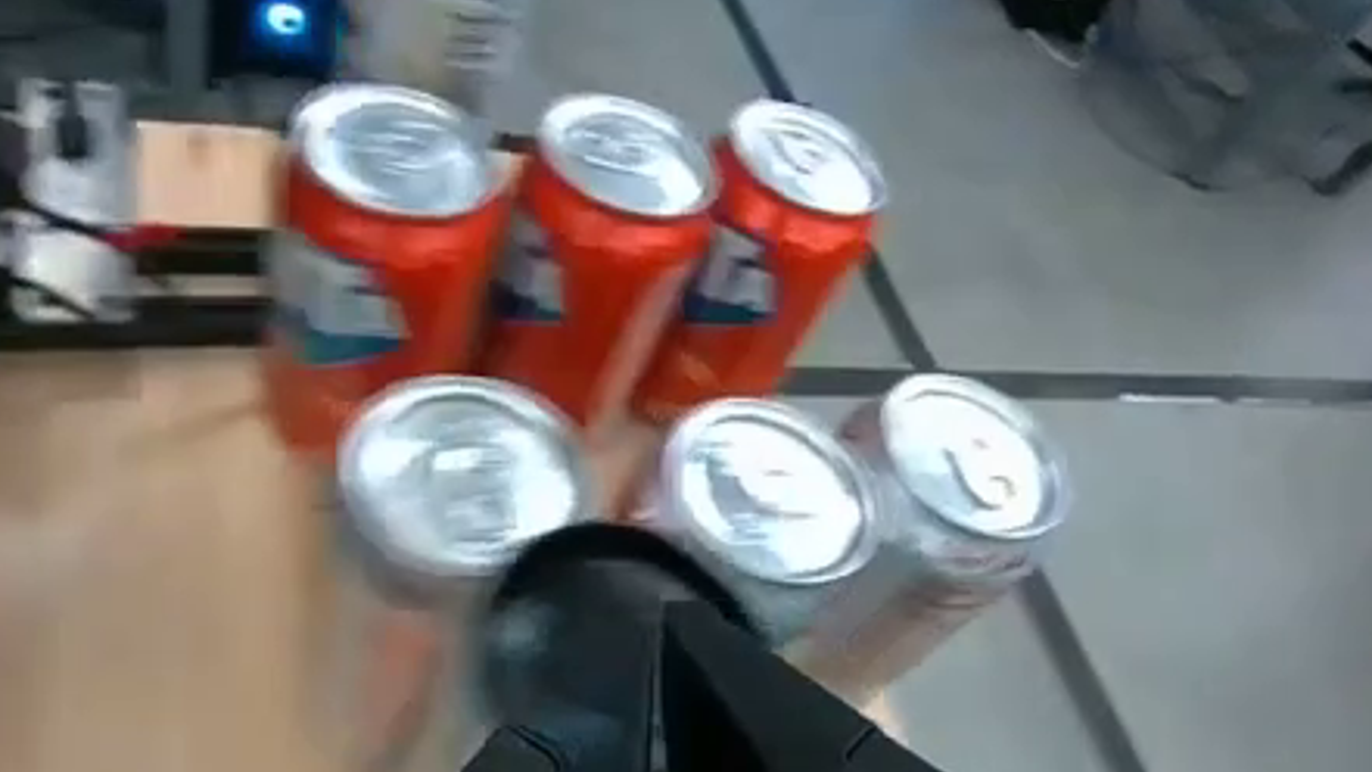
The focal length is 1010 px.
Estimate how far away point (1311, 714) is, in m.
1.77
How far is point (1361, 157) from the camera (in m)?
2.92
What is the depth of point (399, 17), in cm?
30.1
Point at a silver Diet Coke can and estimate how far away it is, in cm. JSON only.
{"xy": [465, 477], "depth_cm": 22.3}
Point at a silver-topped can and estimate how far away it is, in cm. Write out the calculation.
Position in the image: (754, 490)
Edges: (675, 425), (848, 582)
Size in pixels = √((848 − 675)² + (582 − 425)²) = 234 px
Real size ≈ 5.6 cm
Distance = focal length × real size / size in pixels = 1010 × 5.6 / 234 = 24.2 cm
